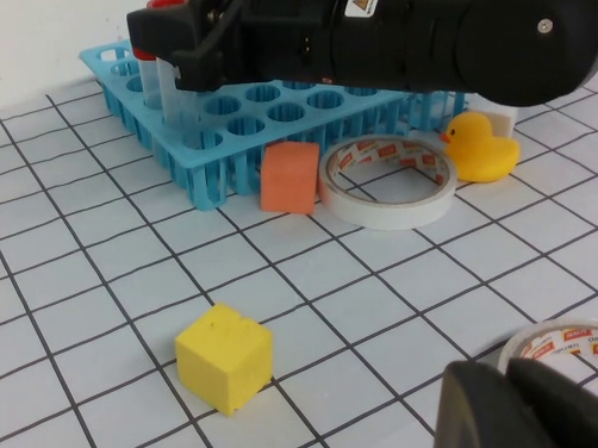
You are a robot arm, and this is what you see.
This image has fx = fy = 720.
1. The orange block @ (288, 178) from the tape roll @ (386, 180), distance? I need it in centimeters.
~9 centimeters
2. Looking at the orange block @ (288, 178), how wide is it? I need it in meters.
~0.04 meters
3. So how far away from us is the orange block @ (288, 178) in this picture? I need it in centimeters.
~48 centimeters
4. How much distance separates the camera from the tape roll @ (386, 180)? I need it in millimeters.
~523 millimeters
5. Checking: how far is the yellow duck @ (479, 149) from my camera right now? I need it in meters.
~0.50 meters
